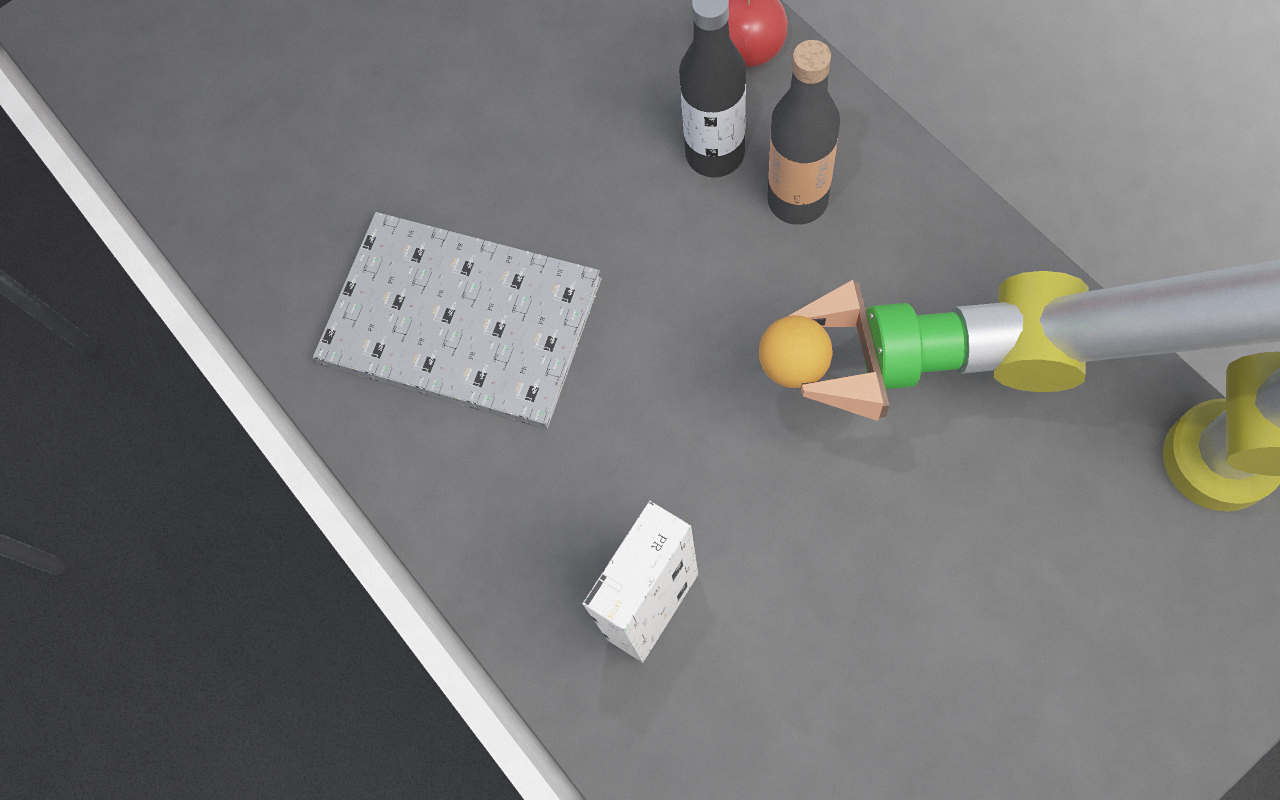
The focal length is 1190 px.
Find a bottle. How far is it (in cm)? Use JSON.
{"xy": [803, 139], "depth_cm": 102.7}
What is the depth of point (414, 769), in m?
1.770
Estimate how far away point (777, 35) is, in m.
1.179
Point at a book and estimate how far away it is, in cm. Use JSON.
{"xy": [459, 319], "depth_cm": 113.9}
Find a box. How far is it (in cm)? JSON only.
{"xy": [644, 581], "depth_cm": 87.1}
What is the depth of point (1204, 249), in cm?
154.8
